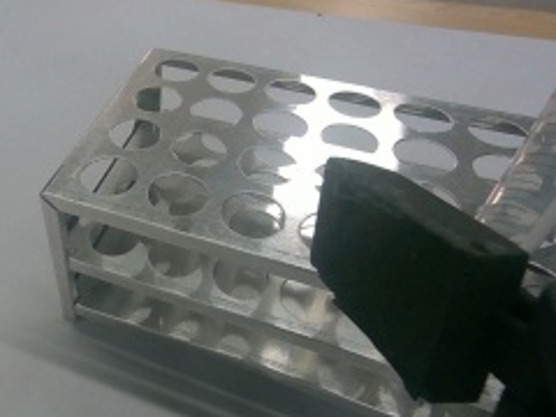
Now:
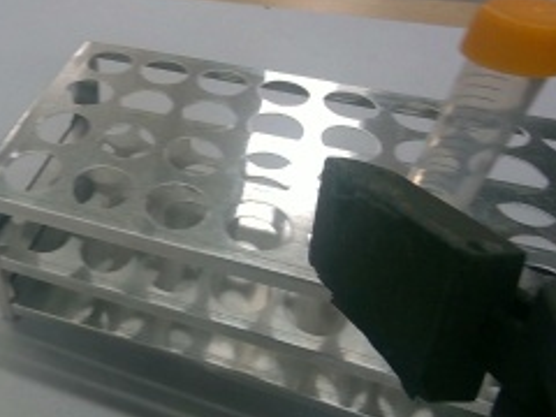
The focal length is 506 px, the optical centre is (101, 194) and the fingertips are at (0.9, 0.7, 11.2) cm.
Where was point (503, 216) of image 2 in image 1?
out of view
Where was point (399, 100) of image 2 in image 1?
[474, 114]
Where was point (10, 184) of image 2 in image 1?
[86, 187]
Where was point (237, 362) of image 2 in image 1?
[293, 368]
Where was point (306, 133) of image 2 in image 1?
[380, 145]
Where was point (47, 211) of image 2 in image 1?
[110, 212]
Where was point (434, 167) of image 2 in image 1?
[517, 183]
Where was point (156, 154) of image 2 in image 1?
[229, 162]
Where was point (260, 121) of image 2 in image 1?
[331, 132]
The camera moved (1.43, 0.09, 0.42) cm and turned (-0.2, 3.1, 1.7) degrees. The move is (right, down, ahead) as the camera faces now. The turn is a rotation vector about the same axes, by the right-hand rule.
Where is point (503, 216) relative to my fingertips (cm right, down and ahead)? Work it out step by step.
Match in image 1: out of view, so can't triangulate
Estimated depth ≈ 14.0 cm
Right of the camera ≈ 11.3 cm
Down from the camera ≈ 0.6 cm
Offset = (right, down, depth) − fingertips = (11.3, 0.6, 14.0) − (0.9, 0.7, 11.2) = (10.4, -0.1, 2.8) cm
Between the fingers? no
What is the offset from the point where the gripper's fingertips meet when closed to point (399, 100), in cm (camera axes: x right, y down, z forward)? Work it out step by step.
Match in image 1: (474, 114)
Lens distortion: small
With the camera's turn undone = (474, 114) rotated by (0.2, -3.1, -1.7) degrees = (431, 105)
Parallax in x = 431 − 399 = 32 px
Pixels from centre = 431 − 101 = 330 px
Depth = (focal length × move right − pixels from centre × move ahead) ÷ parallax = (506 × 1.43 − 330 × 0.42) ÷ 32 = (723.58 − 138.6) ÷ 32 = 584.98 ÷ 32 = 18.3 cm
Right of the camera = (x − centre x) × depth ÷ focal length = (399 − 101) × 18.3 ÷ 506 = 10.8 cm
Down from the camera = (y − centre y) × depth ÷ focal length = (100 − 194) × 18.3 ÷ 506 = -3.4 cm
Offset = (right, down, depth) − fingertips = (10.8, -3.4, 18.3) − (0.9, 0.7, 11.2) = (9.9, -4.1, 7.1) cm
Between the fingers? no
